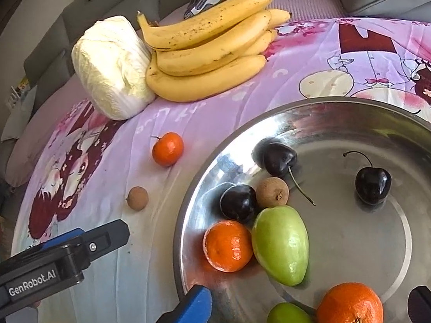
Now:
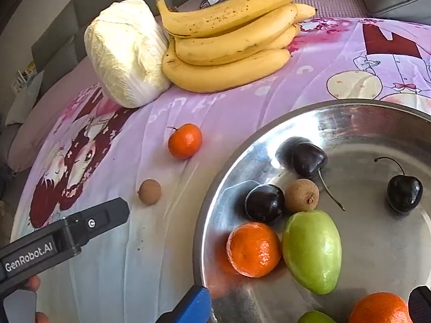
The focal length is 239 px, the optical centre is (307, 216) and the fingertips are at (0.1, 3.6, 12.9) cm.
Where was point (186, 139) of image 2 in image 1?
[168, 147]
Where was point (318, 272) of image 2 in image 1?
[283, 263]
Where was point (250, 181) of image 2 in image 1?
[226, 182]
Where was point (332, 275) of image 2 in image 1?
[298, 267]
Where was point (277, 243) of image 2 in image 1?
[248, 239]
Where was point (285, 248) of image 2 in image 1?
[254, 242]
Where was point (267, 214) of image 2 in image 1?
[240, 212]
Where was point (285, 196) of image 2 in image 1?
[256, 194]
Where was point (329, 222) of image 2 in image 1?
[295, 215]
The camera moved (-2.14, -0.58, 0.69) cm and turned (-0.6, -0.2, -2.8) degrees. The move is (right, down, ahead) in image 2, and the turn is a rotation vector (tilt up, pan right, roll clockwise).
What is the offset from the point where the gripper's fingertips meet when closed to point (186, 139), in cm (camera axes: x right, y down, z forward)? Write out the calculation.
Match in image 1: (168, 147)
Lens distortion: too large to triangulate
Depth by eye ≈ 19.7 cm
Right of the camera ≈ -11.5 cm
Down from the camera ≈ -7.3 cm
From the fingertips = (right, down, depth) - fingertips = (-11.5, -7.3, 19.7) - (0.1, 3.6, 12.9) = (-11.6, -10.9, 6.8) cm
Between the fingers? no
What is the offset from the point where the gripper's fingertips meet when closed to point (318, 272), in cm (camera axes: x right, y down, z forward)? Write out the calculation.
Match in image 1: (283, 263)
Lens distortion: small
With the camera's turn undone = (283, 263) rotated by (0.6, 0.2, 2.8) degrees = (282, 259)
Shift in x = 282 - 318 = -36 px
Pixels from centre = 282 - 307 = -25 px
Depth = (focal length × move right - pixels from centre × move ahead) / shift = (239 × (-2.14) - (-25) × 0.69) / (-36) = (-511.46 - (-17.25)) / (-36) = -494.21 / (-36) = 13.7 cm
Right of the camera = (x - centre x) × depth / focal length = (318 - 307) × 13.7 / 239 = 0.6 cm
Down from the camera = (y - centre y) × depth / focal length = (272 - 216) × 13.7 / 239 = 3.2 cm
From the fingertips = (right, down, depth) - fingertips = (0.6, 3.2, 13.7) - (0.1, 3.6, 12.9) = (0.5, -0.4, 0.8) cm
Between the fingers? maybe
